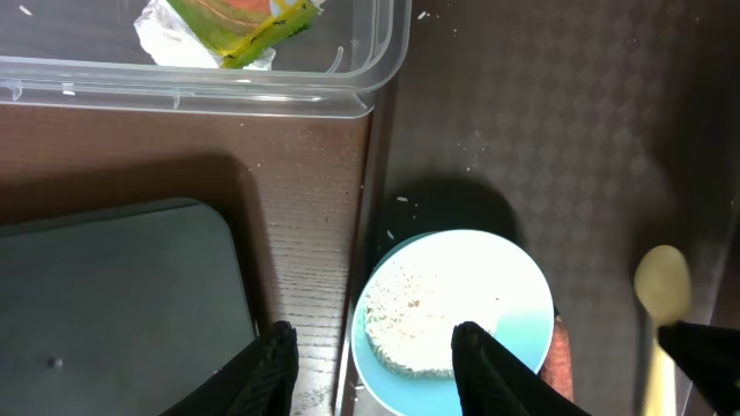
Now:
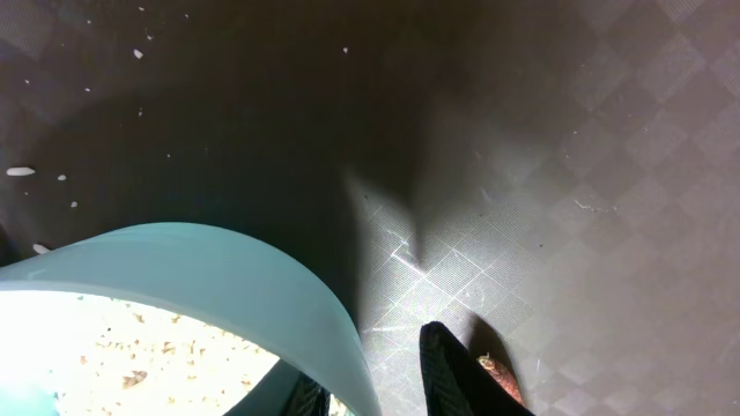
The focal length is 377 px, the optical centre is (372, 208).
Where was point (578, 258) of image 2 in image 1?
[594, 281]
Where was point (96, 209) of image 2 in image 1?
[419, 223]
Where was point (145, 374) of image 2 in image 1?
[421, 302]
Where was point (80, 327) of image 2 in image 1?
[404, 273]
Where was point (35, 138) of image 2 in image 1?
[412, 190]
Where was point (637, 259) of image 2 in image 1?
[615, 286]
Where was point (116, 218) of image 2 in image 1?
[425, 229]
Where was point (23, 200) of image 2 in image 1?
[392, 213]
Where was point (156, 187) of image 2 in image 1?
[447, 219]
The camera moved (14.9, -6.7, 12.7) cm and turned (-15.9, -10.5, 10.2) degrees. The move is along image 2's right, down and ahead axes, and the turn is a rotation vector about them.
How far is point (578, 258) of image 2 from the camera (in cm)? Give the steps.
In image 1: (594, 281)
Lens distortion: small
Without the rotation = (594, 281) rotated by (15.9, 10.5, -10.2) degrees = (701, 126)
Parallax in y = 126 - 258 = -132 px
Pixels from centre = 126 - 208 = -82 px
Depth = (focal length * move down - pixels from centre * move ahead) / parallax = (377 * (-6.7) - (-82) * 12.7) / (-132) = (-2525.9 - (-1041.4)) / (-132) = -1484.5 / (-132) = 11.2 cm
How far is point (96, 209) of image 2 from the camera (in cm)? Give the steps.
In image 1: (419, 223)
Lens distortion: small
Without the rotation = (419, 223) rotated by (15.9, 10.5, -10.2) degrees = (487, 99)
Parallax in x = 487 - 96 = 391 px
Pixels from centre = 487 - 372 = 115 px
Depth = (focal length * move right - pixels from centre * move ahead) / parallax = (377 * 14.9 - 115 * 12.7) / 391 = (5617.3 - 1460.5) / 391 = 4156.8 / 391 = 10.6 cm
